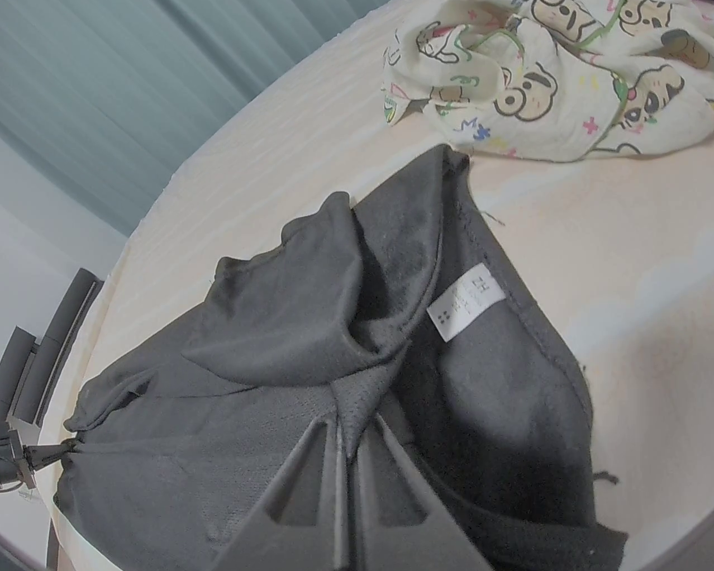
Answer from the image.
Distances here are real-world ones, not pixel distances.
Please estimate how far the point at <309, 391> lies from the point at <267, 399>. Just about 28 mm.
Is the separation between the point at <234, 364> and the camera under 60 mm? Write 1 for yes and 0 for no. 0
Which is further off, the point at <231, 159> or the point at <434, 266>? The point at <231, 159> is further away.
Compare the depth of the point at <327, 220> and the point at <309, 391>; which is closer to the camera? Closer: the point at <309, 391>
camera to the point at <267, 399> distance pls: 135 mm from the camera.
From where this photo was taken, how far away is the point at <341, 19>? About 984 mm.
